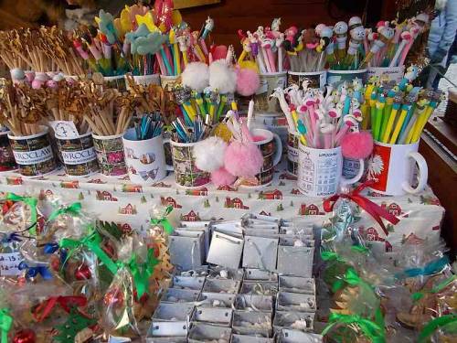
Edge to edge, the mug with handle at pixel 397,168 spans 10.6 cm.
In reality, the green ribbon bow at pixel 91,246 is 10.9 cm wide.
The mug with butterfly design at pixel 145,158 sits 115.9 cm from the camera.
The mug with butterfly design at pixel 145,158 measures 9.4 cm across.
